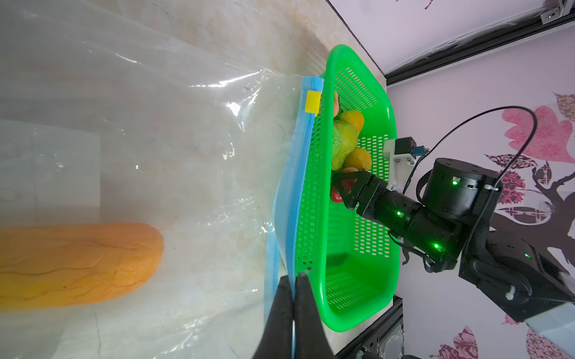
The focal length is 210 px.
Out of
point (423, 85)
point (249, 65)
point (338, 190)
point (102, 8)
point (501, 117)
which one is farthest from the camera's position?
point (423, 85)

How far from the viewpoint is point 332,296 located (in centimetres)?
31.3

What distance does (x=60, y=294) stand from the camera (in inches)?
5.08

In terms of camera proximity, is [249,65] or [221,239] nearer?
[221,239]

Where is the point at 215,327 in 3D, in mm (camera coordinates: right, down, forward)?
(-82, 157, 243)

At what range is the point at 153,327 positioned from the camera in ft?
0.661

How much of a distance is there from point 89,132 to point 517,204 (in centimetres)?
83.1

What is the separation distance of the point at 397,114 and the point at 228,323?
2.561 feet

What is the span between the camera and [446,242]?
25.9 centimetres

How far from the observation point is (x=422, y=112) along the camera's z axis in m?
0.684

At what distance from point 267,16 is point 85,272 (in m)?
0.366

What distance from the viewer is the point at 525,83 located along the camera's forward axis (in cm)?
52.1

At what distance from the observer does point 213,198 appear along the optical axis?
0.812 feet

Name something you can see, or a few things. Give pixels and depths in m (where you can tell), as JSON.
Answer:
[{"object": "yellow slider", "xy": [313, 102]}, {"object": "carrot", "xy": [73, 263], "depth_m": 0.133}, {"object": "zip-top bag", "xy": [184, 138], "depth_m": 0.226}, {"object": "zipper", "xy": [293, 186]}]

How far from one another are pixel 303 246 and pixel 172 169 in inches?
6.92

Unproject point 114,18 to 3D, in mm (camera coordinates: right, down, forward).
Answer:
(-160, -139, 186)

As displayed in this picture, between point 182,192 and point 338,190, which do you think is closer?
point 182,192

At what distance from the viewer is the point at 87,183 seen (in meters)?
0.171
